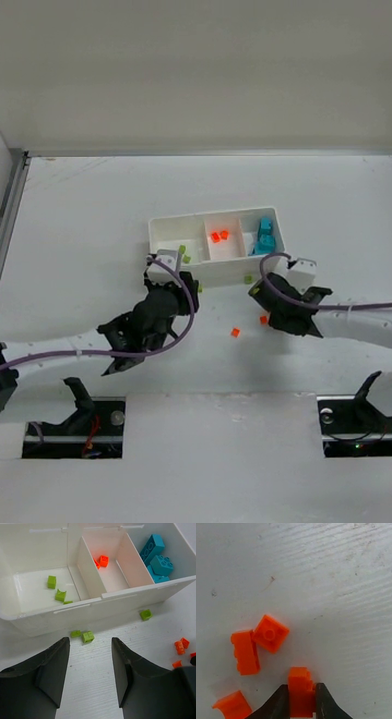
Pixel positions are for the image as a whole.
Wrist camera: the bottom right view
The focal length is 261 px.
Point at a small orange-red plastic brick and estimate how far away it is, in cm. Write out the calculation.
Position in the image: (300, 681)
Endpoints: (301, 667), (301, 717)
Apparent span = 717 − 667 = 50 px
Actual span ≈ 2.8 cm
Depth = focal length × actual span / apparent span = 261 × 2.8 / 50 = 14.6 cm
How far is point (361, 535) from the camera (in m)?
0.131
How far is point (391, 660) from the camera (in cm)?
14.7
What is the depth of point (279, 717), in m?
0.097
